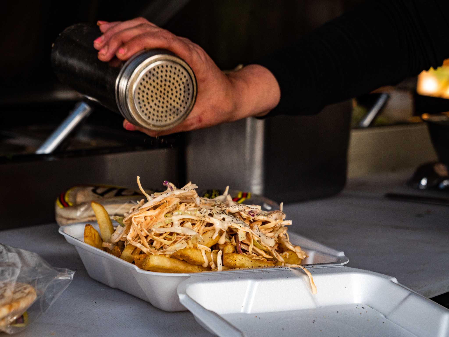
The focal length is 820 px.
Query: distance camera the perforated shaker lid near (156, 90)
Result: About 69.8 centimetres.
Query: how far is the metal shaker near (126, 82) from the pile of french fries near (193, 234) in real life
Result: About 14.1 centimetres.
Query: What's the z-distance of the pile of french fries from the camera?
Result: About 70.2 centimetres.
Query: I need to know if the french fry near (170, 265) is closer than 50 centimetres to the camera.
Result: No.
